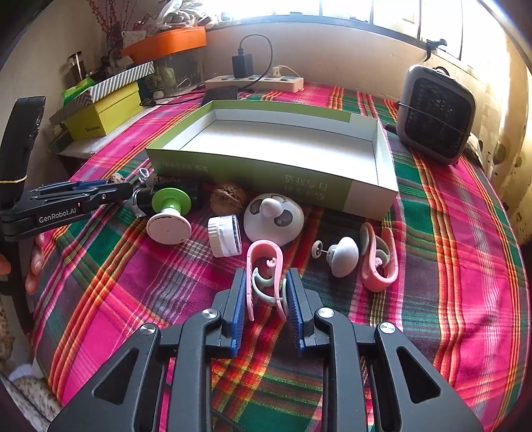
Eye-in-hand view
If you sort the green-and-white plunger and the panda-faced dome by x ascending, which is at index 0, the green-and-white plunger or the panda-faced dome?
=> the green-and-white plunger
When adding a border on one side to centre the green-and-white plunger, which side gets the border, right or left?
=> left
